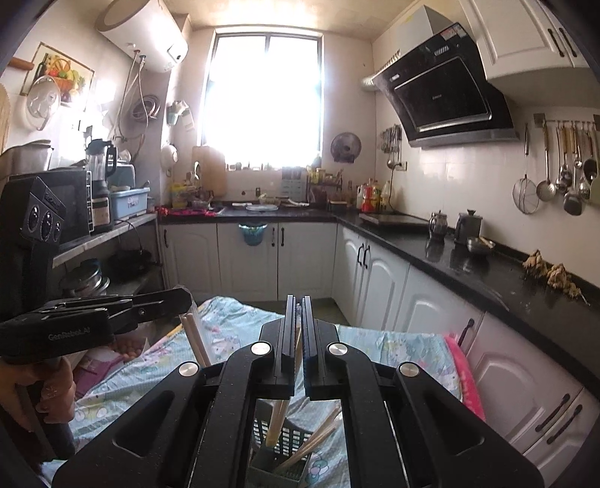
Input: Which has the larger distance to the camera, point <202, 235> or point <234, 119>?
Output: Point <234, 119>.
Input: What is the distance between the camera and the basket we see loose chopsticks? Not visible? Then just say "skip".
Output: 0.19 meters.
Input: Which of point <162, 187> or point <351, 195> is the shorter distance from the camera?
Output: Point <162, 187>.
